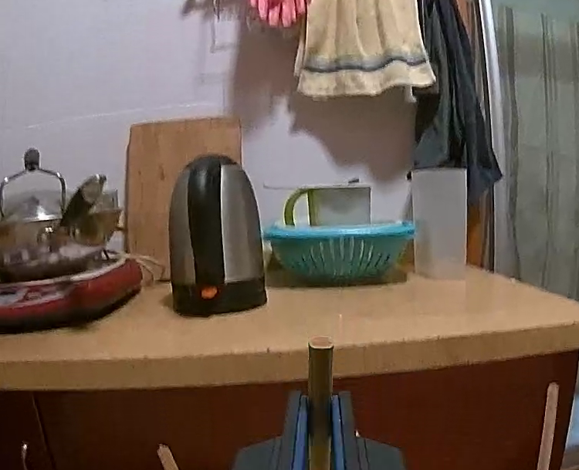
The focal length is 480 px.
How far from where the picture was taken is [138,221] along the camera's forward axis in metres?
1.02

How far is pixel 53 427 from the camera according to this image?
516 mm

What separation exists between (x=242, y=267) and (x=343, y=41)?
0.59 m

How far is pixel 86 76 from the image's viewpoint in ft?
3.41

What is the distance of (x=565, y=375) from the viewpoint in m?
0.57

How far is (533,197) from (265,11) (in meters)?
1.03

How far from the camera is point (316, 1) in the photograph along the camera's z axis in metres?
0.97

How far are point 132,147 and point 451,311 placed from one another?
2.522ft

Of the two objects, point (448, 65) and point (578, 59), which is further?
point (578, 59)

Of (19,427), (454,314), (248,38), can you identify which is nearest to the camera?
(19,427)

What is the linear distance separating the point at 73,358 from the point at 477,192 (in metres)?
0.89

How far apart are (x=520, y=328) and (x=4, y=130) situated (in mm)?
1186

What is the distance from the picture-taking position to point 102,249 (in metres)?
0.81

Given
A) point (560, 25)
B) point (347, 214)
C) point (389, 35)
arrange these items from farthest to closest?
point (560, 25)
point (389, 35)
point (347, 214)

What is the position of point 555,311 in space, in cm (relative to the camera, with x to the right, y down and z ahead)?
(38.2, 10.2, 60.2)

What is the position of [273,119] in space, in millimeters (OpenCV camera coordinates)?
(-38, -268, 1080)

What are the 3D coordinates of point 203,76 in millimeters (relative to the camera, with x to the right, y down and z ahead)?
(-203, -375, 1062)

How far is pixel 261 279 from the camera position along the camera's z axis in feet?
2.43

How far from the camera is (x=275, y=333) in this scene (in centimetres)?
58.1

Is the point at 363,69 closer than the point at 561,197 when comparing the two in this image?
Yes

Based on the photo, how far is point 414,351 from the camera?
0.52 metres

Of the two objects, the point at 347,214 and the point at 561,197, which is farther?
the point at 561,197

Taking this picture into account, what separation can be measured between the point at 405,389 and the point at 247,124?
0.73 metres
